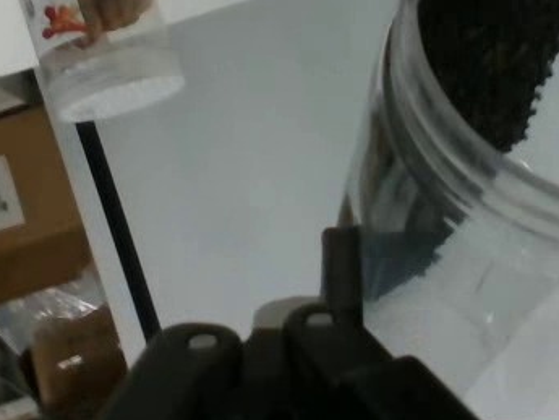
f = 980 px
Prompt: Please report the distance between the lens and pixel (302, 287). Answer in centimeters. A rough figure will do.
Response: 111

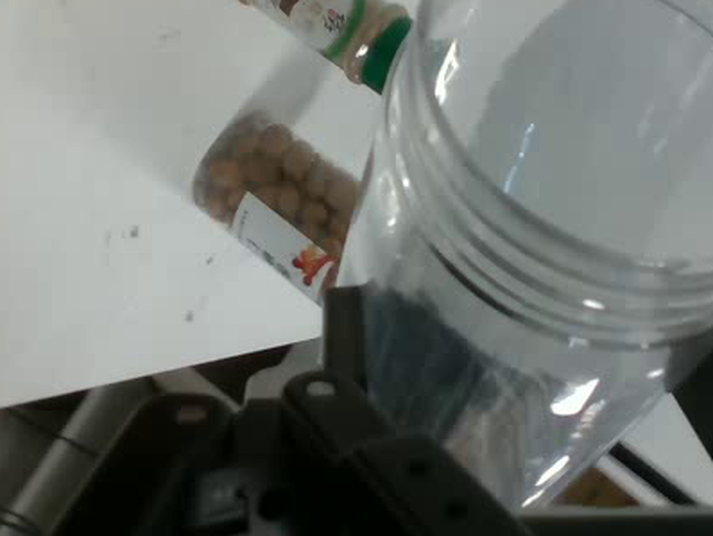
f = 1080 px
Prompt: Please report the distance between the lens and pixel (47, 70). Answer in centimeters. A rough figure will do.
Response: 41

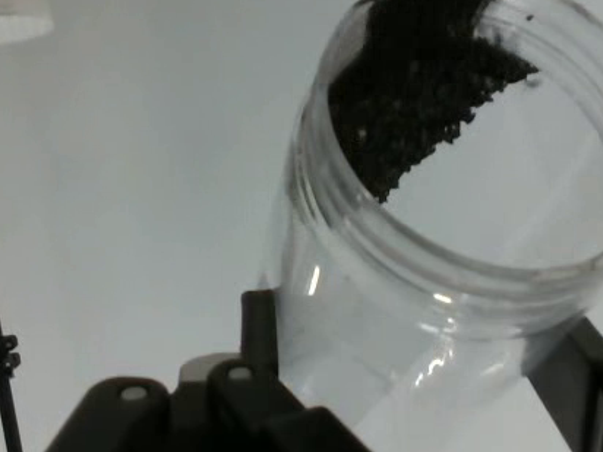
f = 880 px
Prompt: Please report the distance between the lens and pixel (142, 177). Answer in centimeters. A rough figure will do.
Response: 105

